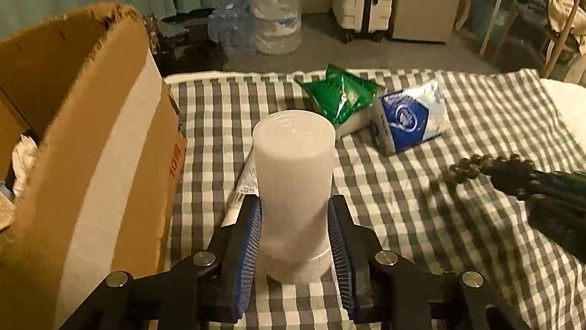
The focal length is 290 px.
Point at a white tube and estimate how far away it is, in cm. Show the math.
Location: (294, 144)
Edges: (260, 196), (329, 196)
Span in the image = 329 - 260 = 69 px
Real span ≈ 2.7 cm
Depth = focal length * real span / span in the image = 290 * 2.7 / 69 = 11.3 cm
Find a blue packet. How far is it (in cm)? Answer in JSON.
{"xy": [413, 116], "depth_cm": 24.8}
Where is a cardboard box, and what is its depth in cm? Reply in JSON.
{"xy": [78, 81], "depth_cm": 10.3}
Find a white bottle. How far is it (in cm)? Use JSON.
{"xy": [276, 6], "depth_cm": 124.2}
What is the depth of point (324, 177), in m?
0.11
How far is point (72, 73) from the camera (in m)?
0.18
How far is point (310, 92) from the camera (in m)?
0.27
